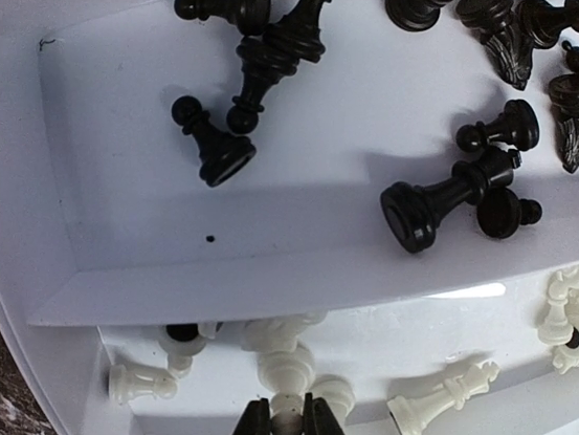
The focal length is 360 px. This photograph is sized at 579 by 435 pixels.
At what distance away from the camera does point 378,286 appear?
81 mm

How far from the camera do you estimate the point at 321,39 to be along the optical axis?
88 mm

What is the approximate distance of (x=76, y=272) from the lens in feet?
0.335

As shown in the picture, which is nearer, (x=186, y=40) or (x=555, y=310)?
(x=186, y=40)

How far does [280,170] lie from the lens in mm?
98

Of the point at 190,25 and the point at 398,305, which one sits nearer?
the point at 190,25

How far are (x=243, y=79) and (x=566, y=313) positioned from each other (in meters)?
0.147

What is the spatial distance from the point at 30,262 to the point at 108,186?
32mm

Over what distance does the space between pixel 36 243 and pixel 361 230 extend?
0.094 metres

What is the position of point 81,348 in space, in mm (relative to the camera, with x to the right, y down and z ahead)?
(-67, 42, 97)

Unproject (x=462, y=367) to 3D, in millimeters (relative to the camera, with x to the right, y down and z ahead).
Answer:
(69, 59, 122)

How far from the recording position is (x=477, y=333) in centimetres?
11.8

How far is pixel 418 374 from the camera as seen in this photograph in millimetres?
122

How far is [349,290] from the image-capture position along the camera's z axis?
0.081 meters

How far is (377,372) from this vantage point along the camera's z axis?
0.120 meters

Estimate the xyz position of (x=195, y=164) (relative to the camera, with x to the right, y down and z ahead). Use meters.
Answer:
(-0.026, -0.015, 0.096)

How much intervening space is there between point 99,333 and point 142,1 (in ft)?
0.355

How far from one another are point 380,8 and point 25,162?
10.7 cm

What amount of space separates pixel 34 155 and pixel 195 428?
0.383 ft

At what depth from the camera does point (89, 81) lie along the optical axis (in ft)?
0.287
